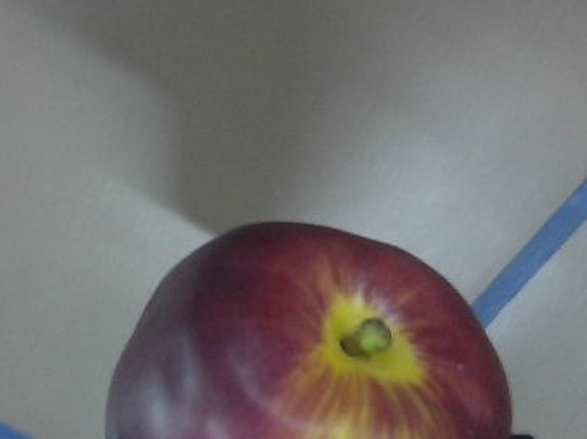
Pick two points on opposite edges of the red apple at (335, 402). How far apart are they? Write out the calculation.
Actual size ≈ 8.0 cm
Edges: (108, 402), (509, 402)
Apparent size = 509 − 108 = 401 px
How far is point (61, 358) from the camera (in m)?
0.262
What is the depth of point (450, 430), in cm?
13.4
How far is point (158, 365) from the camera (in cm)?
14.0
